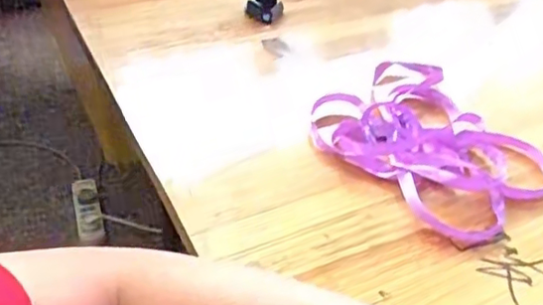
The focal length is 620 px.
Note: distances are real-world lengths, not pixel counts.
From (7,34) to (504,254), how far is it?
1.848 meters

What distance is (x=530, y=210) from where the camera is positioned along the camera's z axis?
1.424 feet

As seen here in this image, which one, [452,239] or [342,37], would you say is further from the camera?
[342,37]

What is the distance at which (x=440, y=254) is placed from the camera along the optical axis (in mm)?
401

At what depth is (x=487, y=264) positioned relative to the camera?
39.3 cm

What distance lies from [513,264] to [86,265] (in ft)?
0.870

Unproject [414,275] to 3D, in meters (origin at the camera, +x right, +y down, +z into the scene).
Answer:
(0.090, 0.078, 0.385)

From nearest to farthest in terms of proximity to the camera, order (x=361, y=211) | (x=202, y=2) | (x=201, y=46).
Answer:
(x=361, y=211) → (x=201, y=46) → (x=202, y=2)

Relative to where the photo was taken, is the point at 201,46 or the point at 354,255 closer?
the point at 354,255

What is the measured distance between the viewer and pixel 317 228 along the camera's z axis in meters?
0.412

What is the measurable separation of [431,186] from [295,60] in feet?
0.762

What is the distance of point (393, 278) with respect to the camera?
381 mm

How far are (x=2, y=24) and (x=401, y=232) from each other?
1.874 meters

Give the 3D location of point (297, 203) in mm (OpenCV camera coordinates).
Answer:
(18, 36, 431)

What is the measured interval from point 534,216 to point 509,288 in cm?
7.4

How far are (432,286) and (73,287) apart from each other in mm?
213

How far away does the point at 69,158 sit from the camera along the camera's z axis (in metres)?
1.706

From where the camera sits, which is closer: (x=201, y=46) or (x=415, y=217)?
(x=415, y=217)

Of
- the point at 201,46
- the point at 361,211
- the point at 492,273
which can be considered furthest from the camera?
the point at 201,46

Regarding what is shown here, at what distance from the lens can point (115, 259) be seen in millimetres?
305

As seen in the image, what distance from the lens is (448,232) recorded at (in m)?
0.414

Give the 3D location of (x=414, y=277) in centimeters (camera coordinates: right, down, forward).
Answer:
(9.0, 7.9, 38.3)

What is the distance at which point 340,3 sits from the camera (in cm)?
69.5
